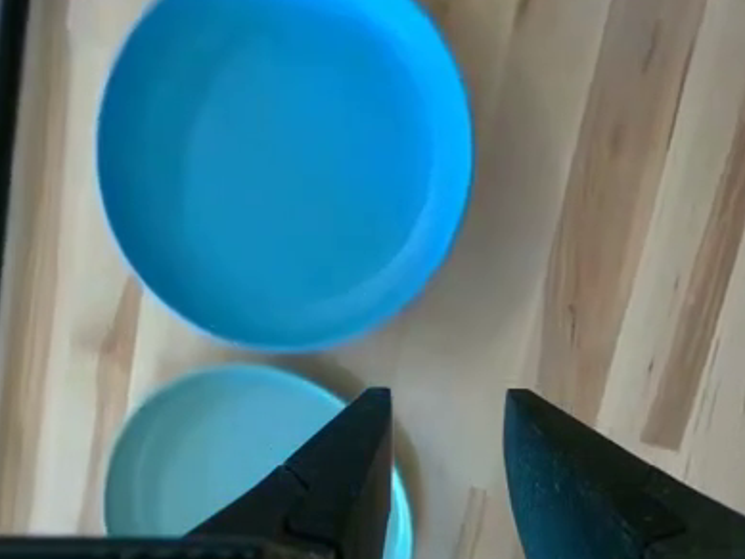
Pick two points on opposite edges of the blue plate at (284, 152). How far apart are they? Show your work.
Physical span ≈ 19.7 cm
Opposite edges: (96, 156), (474, 156)
Span in pixels = 474 − 96 = 378 px
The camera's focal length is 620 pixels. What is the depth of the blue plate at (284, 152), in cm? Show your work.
Distance from the camera = focal length × physical span / span in pixels = 620 × 19.7 / 378 = 32.3 cm
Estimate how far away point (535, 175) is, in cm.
31.7
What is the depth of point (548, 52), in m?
0.309
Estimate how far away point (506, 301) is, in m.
0.328
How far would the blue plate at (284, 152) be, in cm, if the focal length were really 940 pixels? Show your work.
Distance from the camera = focal length × physical span / span in pixels = 940 × 19.7 / 378 = 49.0 cm
